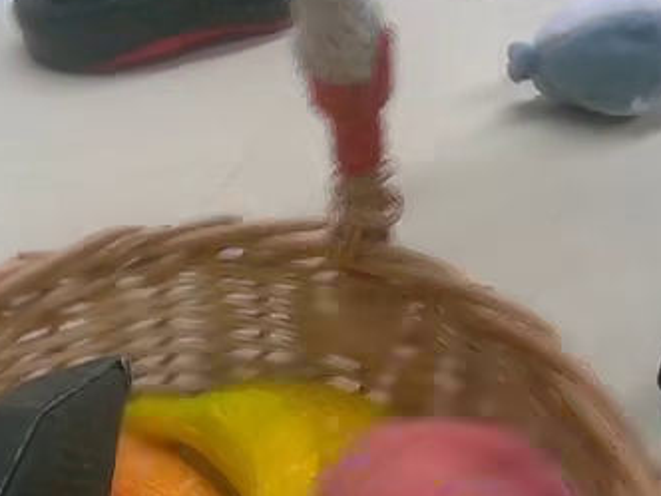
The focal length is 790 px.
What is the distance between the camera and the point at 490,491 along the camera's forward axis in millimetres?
142

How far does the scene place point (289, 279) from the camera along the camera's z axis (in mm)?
229

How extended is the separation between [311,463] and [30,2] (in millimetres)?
559

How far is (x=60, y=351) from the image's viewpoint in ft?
0.748

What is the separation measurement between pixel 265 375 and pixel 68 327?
62mm

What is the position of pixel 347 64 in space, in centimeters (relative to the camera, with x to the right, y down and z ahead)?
(0.4, -3.9, 17.5)

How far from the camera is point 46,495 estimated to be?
70 mm

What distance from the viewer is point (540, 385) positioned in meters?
0.188

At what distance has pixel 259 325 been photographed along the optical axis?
0.781ft

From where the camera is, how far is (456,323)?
0.688 ft

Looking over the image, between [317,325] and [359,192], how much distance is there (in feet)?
0.171

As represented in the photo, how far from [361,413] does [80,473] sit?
158 millimetres

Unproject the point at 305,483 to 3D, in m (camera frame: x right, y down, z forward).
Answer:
(-0.006, 0.059, 0.193)

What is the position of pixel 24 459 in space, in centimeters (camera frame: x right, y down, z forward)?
(-2.7, 1.8, 6.7)

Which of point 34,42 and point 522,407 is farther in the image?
point 34,42

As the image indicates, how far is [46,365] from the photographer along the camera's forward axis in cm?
22.6

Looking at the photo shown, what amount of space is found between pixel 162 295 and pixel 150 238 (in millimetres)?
18

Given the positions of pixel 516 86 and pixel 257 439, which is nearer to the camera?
pixel 257 439

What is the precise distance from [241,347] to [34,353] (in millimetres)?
61

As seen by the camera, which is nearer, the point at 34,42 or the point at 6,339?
the point at 6,339

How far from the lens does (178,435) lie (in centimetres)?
23.2
